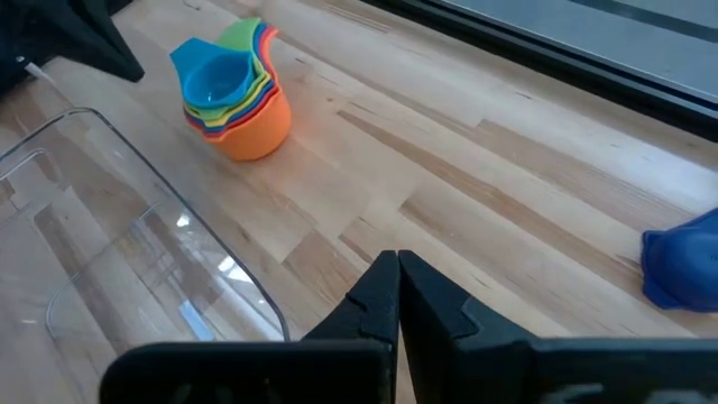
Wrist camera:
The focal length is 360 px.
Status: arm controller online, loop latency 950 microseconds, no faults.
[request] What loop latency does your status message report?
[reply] The reported loop latency is 950 microseconds.
[request] How much is the distance from point (53, 155) to the spot at pixel (681, 269) in inches? Format: JSON
[reply] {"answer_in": 22.4}
[request] Is the spot at pixel (681, 269) more in the foreground than point (38, 98)? Format: JSON
[reply] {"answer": true}
[request] Which of these two is further from the camera: point (18, 154), point (123, 255)? Format: JSON
[reply] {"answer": "point (18, 154)"}
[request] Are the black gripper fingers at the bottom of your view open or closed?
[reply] Closed
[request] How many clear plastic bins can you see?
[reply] One
[request] is point (610, 267) more distant from the lens than point (117, 129)
Format: JSON
[reply] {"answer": false}
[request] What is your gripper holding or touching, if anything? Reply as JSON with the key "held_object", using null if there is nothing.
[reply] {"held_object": null}
